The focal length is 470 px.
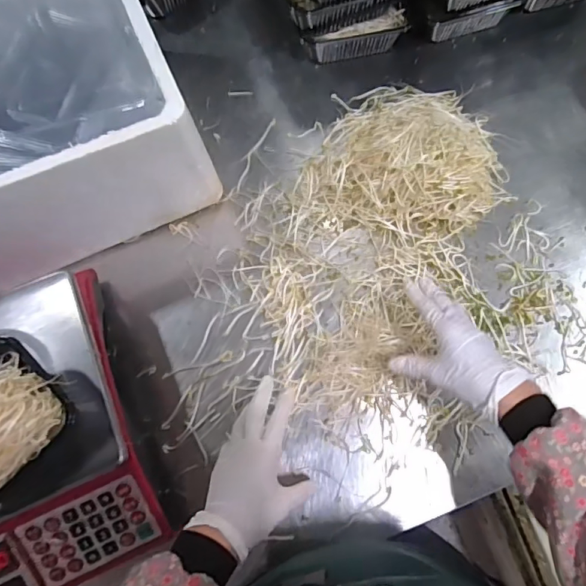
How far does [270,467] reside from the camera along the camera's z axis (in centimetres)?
49.7

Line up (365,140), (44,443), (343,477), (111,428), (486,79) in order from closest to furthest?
(44,443), (111,428), (343,477), (365,140), (486,79)

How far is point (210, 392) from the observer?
613 mm

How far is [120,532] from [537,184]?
68.3 centimetres

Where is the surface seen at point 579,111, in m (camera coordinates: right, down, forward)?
(0.461, -0.291, 0.691)

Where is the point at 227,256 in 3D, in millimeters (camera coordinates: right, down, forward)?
(-84, -53, 654)

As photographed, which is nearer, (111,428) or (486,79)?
(111,428)

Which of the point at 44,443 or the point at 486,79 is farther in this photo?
the point at 486,79

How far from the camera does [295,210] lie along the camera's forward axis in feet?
2.17

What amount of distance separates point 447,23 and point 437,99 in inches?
5.20

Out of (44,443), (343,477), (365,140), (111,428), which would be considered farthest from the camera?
(365,140)

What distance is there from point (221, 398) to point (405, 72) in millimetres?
568

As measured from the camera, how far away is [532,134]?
0.68 m

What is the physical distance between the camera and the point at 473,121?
0.68m

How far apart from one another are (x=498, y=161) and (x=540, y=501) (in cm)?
46.6

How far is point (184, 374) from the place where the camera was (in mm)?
622

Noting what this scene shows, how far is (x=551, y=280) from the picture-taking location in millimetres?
620

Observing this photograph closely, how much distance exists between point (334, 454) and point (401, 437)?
0.277 feet

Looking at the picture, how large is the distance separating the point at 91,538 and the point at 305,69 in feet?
2.22

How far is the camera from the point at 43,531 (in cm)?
52.1

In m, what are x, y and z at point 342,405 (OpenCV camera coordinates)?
(0.065, 0.135, 0.589)

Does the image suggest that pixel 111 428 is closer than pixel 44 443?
No

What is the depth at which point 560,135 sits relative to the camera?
2.222 ft
